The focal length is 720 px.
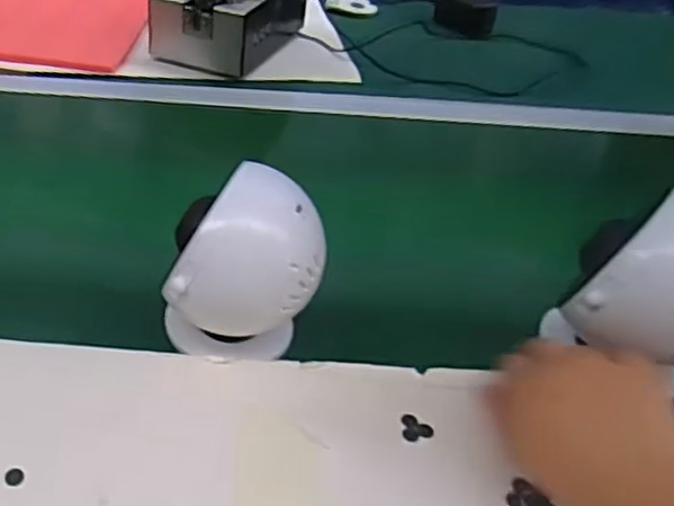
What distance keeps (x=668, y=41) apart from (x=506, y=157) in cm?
26.7

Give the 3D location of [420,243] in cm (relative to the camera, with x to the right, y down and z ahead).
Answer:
(12.0, -1.6, 119.2)

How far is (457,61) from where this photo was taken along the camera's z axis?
0.932 m

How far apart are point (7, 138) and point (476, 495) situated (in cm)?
111.7

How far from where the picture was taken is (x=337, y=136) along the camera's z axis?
121.3 cm

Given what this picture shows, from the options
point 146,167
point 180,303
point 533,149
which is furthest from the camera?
point 146,167

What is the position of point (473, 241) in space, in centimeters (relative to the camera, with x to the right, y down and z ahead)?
(19.2, -2.0, 115.9)

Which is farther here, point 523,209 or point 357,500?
point 523,209

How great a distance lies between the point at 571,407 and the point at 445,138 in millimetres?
792

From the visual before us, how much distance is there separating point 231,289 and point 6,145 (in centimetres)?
101.9

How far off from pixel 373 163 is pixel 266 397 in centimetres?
79.3

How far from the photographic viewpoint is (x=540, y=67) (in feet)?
2.960

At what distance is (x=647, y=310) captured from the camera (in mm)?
468

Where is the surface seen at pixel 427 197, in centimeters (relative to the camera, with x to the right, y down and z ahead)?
(13.1, -8.9, 119.0)

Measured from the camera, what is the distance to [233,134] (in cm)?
142.1

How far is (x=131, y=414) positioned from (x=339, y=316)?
77.8 centimetres

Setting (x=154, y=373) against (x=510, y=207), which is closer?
(x=154, y=373)

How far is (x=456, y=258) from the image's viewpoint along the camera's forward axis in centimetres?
117.2

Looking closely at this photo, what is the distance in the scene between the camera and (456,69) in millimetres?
922

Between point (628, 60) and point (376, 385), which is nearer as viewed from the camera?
point (376, 385)

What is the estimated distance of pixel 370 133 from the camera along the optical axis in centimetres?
120.4

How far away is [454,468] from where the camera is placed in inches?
17.34

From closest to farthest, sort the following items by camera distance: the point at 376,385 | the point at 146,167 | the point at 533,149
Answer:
the point at 376,385, the point at 533,149, the point at 146,167
